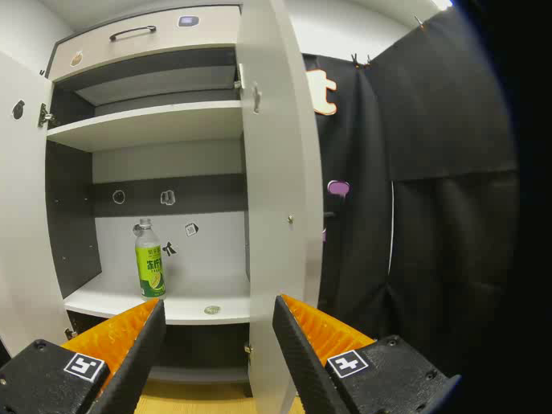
Question: Say which is more distant from the camera: pixel (43, 136) or pixel (357, 273).
Answer: pixel (357, 273)

Question: Tell me how far into the scene pixel (232, 246) sits, measured from the camera. I need it in inches.
Answer: 26.8in

Question: Give me the depth of pixel (29, 187). I need it in inches.
Answer: 11.6in

Question: For this image, determine the depth of pixel (378, 243). I need it in inches.
Answer: 47.0in

Question: Distance from camera to pixel (44, 88): does it exceed 7in?
Answer: yes

